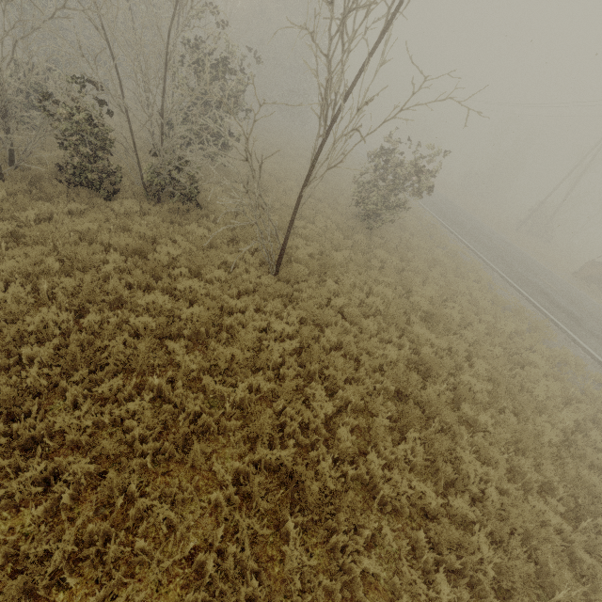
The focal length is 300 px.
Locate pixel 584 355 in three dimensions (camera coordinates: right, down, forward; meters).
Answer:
(11.72, 2.23, 12.44)

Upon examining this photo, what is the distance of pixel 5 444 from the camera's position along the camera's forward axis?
4281mm

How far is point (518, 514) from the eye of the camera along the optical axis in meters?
5.61

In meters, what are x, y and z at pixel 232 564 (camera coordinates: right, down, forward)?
(-0.85, 3.27, 3.73)

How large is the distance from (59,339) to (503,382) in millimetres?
10747

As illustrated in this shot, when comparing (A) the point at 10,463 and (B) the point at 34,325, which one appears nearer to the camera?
(A) the point at 10,463

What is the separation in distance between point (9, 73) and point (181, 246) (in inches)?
409

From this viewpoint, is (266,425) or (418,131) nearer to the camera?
(266,425)

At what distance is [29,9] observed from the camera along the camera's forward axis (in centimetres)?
1622

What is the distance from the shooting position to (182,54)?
38.1 feet

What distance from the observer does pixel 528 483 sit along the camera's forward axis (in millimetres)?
6449

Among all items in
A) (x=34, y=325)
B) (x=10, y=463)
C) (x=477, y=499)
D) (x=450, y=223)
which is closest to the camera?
(x=10, y=463)

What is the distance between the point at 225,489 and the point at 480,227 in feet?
93.8

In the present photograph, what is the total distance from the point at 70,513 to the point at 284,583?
293 centimetres

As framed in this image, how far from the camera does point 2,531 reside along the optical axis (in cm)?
358

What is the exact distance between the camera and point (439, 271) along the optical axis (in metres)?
14.1

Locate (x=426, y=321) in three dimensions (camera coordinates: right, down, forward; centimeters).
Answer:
(448, 72, 1074)

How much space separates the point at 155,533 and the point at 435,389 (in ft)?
20.1

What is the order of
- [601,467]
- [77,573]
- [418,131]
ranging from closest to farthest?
1. [77,573]
2. [601,467]
3. [418,131]

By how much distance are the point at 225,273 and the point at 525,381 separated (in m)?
9.80

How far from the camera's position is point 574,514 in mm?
6383

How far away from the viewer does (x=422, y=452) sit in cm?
626
